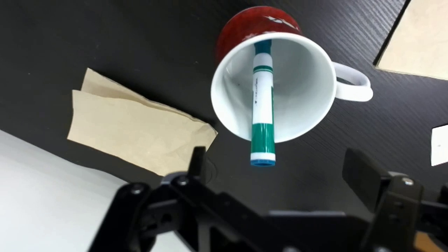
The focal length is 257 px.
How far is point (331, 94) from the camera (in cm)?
19.4
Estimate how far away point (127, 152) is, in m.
0.34
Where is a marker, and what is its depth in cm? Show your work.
Location: (263, 104)
Endpoints: (253, 103), (273, 103)
Apparent size = 273 − 253 = 20 px
Actual size ≈ 1.6 cm
Distance = focal length × actual size / apparent size = 257 × 1.6 / 20 = 20.6 cm
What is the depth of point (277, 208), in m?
0.42
